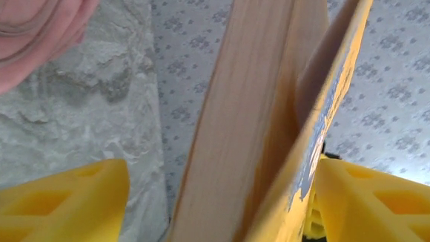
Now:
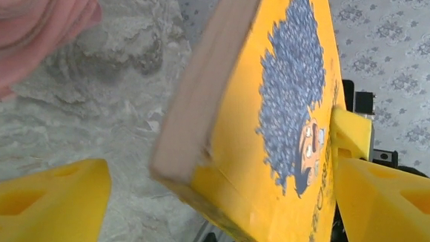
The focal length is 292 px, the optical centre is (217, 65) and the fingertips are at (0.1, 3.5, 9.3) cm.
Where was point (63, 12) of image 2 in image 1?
[56, 32]
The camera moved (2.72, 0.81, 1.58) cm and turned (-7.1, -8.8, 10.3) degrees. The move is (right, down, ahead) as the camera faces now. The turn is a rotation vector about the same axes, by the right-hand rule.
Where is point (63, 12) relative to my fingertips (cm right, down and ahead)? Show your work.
In image 1: (56, 32)
Lens distortion: small
Without the rotation = (56, 32) rotated by (7.1, 8.8, -10.3) degrees = (102, 23)
Parallax in x = 102 - 63 = 39 px
Pixels from centre = 102 - 217 = -115 px
Depth = (focal length * move right - pixels from centre * move ahead) / parallax = (292 * 2.72 - (-115) * 1.58) / 39 = (794.24 - (-181.7)) / 39 = 975.94 / 39 = 25.0 cm
Right of the camera ~ -13.4 cm
Down from the camera ~ -4.6 cm
From the fingertips = (right, down, depth) - fingertips = (-13.4, -4.6, 25.0) - (0.1, 3.5, 9.3) = (-13.5, -8.1, 15.7) cm
Between the fingers? no
